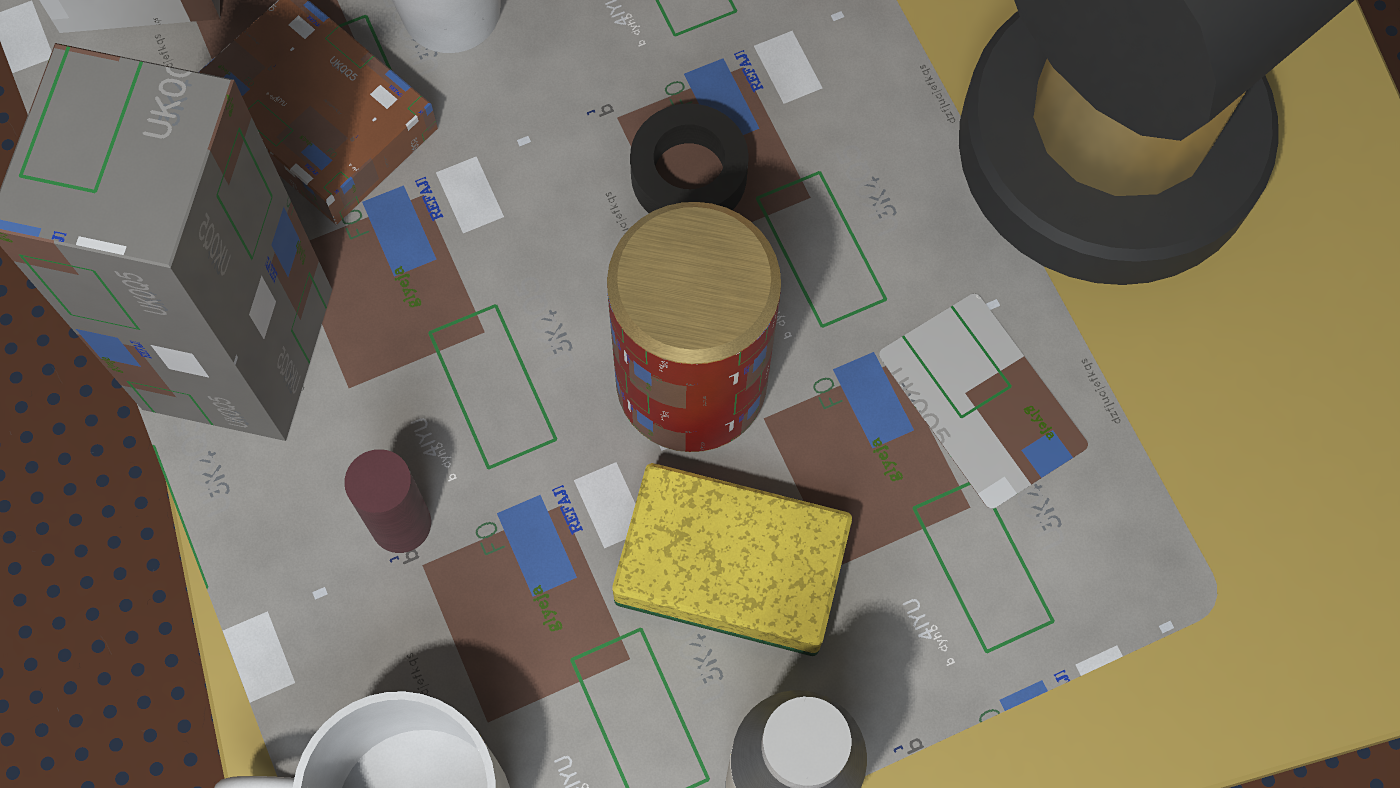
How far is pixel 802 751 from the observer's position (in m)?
0.631

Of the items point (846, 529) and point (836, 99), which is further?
point (836, 99)

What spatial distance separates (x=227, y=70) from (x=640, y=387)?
0.252 m

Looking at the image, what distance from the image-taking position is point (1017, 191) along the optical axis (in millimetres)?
811

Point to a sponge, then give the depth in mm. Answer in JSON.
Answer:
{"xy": [732, 559], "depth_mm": 765}

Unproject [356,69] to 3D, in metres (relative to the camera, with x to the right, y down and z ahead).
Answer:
(-0.154, -0.146, 0.836)

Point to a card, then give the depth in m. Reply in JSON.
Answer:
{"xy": [983, 400], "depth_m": 0.817}

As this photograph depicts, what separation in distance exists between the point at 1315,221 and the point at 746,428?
0.279m

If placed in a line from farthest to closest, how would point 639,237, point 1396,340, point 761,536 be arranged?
point 1396,340 → point 761,536 → point 639,237

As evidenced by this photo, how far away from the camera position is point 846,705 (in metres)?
0.774

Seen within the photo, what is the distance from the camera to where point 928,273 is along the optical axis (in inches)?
32.93

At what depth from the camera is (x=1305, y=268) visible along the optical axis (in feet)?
2.755

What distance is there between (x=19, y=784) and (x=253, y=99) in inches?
35.49

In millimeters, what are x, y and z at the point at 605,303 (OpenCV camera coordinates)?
(-42, -40, 830)

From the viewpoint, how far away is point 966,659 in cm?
78.1

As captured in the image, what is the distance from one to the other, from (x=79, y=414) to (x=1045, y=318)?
105.9cm

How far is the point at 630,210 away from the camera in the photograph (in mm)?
845

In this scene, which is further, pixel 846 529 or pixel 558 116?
pixel 558 116

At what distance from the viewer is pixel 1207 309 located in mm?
833
